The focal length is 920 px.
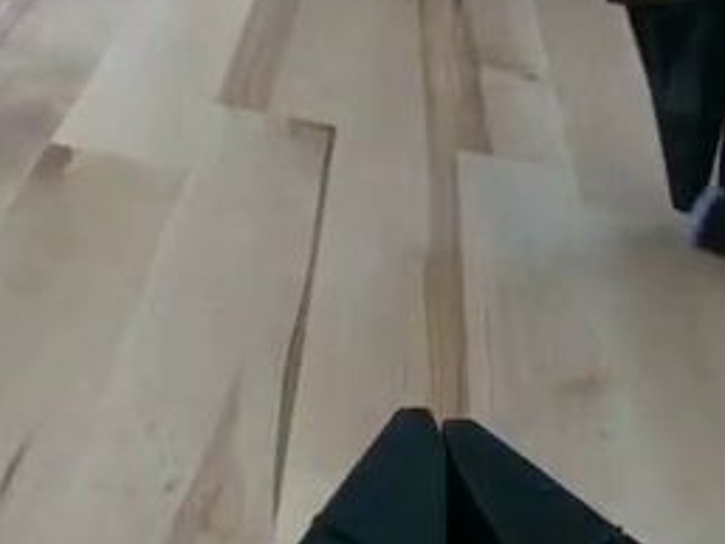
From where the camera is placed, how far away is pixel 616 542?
0.238 ft

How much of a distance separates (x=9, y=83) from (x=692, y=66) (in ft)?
0.728

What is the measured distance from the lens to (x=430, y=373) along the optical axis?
23.5 centimetres

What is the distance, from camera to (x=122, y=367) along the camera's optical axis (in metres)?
0.217

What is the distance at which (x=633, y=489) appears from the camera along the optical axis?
21.7cm

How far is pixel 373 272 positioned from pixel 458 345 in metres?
0.035

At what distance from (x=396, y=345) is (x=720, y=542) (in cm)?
9.2

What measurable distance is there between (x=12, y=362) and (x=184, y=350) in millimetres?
40

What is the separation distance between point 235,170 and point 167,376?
0.093m

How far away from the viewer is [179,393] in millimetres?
214

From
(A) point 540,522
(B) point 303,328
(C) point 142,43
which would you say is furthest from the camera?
(C) point 142,43

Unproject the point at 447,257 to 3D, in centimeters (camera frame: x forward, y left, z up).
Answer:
(27.5, -2.5, 0.4)

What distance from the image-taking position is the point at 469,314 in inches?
10.10

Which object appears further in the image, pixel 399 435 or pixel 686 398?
pixel 686 398

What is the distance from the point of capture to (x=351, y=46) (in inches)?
14.83

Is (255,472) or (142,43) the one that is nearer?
(255,472)

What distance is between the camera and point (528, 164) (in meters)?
0.329

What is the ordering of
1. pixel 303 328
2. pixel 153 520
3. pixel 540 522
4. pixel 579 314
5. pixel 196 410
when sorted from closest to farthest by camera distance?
1. pixel 540 522
2. pixel 153 520
3. pixel 196 410
4. pixel 303 328
5. pixel 579 314

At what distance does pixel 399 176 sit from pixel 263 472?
0.439ft

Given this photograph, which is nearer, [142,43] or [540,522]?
[540,522]

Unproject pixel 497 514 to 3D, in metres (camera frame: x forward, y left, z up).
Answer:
(0.078, -0.012, -0.021)

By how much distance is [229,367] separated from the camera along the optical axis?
0.224 metres

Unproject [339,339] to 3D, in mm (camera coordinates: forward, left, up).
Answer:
(238, 6, -18)
